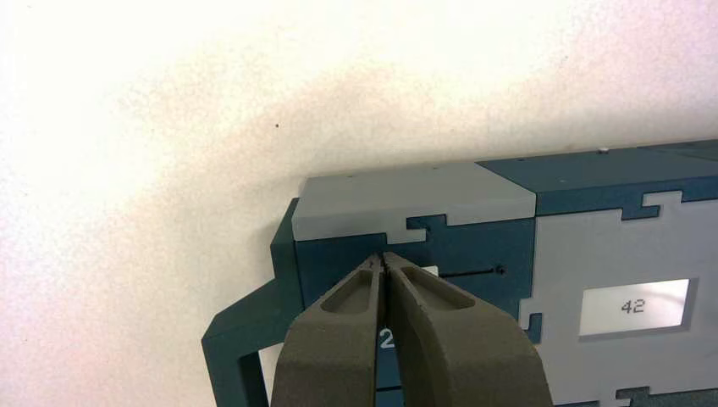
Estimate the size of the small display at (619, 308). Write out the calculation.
Physical size ≈ 4.9 cm
Endpoints: (582, 312), (685, 302)
Apparent size = √((685 − 582)² + (312 − 302)²) = 103 px
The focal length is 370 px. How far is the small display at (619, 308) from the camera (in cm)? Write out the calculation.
Depth = focal length × physical size ÷ apparent size = 370 × 4.9 ÷ 103 = 17.6 cm
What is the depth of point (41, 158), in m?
0.222
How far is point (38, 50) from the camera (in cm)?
20.6
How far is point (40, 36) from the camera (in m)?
0.204
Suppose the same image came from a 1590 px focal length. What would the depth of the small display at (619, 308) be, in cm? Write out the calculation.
Depth = focal length × physical size ÷ apparent size = 1590 × 4.9 ÷ 103 = 75.6 cm
